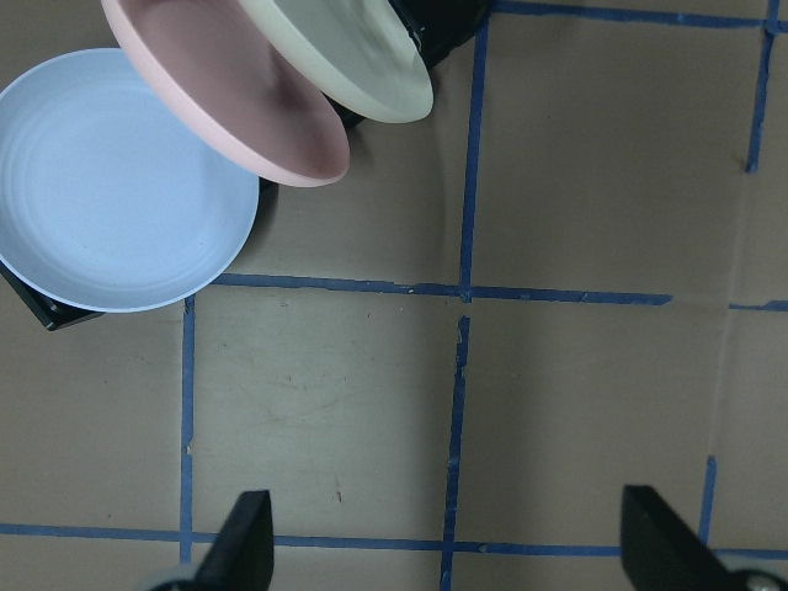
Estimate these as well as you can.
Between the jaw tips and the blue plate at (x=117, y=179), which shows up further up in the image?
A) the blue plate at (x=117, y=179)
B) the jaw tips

A

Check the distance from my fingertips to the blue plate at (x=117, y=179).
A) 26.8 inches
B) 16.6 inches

B

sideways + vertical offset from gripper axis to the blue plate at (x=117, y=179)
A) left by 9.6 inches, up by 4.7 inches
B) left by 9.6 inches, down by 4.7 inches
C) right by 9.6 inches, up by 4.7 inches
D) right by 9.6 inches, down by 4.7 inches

A

